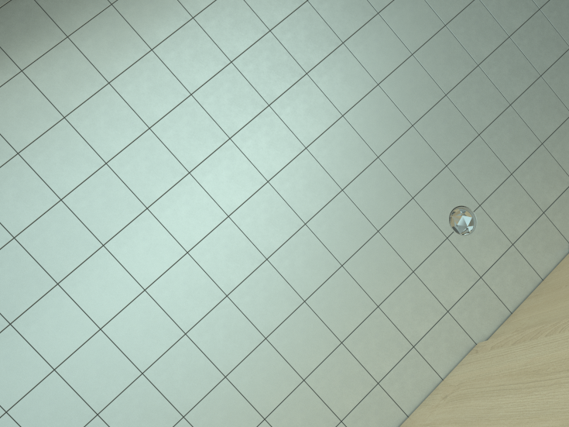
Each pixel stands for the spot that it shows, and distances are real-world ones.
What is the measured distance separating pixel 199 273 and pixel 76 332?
75cm

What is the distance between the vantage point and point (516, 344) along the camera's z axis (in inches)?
139

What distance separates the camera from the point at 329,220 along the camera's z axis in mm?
4022

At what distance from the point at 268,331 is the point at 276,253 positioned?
454 millimetres

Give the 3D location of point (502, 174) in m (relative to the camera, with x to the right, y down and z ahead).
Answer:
(1.38, -0.22, 4.47)

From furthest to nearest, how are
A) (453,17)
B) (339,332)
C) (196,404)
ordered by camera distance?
(453,17)
(339,332)
(196,404)

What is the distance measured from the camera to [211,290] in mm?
3675

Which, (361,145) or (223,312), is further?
(361,145)

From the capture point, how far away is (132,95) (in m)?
3.92

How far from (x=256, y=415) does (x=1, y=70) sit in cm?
229

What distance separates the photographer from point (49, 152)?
368 cm

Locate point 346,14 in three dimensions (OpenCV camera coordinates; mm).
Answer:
(365, -1151, 4497)

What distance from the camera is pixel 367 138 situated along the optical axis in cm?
427

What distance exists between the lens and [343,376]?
12.2 ft

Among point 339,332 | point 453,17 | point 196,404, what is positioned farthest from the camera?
point 453,17

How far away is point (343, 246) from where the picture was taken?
3.99 meters

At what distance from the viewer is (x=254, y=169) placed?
3.99 metres

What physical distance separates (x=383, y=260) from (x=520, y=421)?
153 cm

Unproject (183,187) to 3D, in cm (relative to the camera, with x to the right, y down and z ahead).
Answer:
(-56, -13, 383)

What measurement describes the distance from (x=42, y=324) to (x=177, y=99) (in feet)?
4.87

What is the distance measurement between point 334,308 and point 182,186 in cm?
110

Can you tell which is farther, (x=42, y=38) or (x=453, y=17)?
(x=453, y=17)

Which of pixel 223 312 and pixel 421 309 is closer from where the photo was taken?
pixel 223 312
